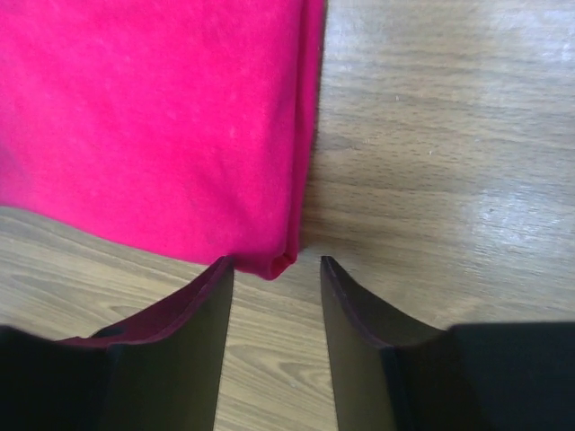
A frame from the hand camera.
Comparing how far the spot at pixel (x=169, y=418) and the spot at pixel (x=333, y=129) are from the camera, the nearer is the spot at pixel (x=169, y=418).
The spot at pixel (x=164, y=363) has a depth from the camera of 6.8 centimeters.
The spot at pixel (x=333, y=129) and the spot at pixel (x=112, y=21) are 10.3 centimeters apart.
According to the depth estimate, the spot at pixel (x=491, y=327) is 3.4 centimeters from the camera.
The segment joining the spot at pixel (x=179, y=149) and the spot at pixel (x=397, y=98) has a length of 9.5 centimeters.
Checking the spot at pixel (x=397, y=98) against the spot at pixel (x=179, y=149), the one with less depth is the spot at pixel (x=397, y=98).
